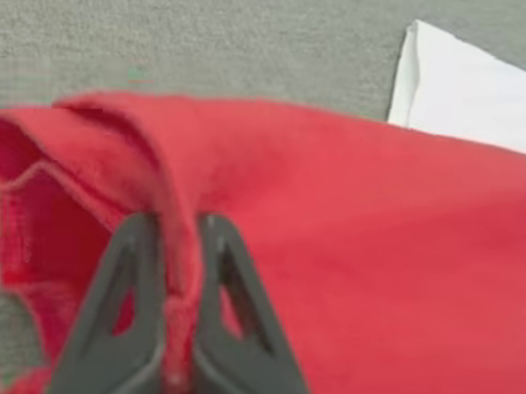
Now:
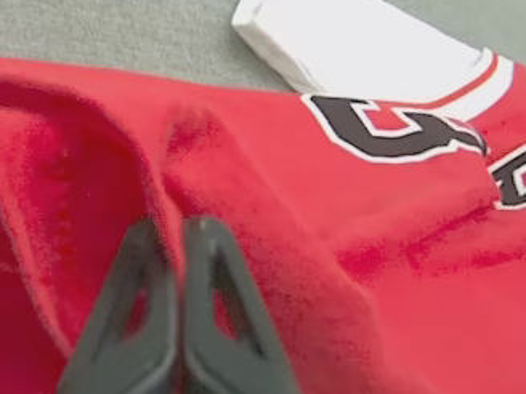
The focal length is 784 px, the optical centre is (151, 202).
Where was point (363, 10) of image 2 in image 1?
out of view
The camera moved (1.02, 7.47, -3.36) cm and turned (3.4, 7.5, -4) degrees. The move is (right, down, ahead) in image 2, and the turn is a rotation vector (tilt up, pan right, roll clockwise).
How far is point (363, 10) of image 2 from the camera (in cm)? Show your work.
In image 1: out of view, so can't triangulate
Estimated depth ≈ 35.2 cm
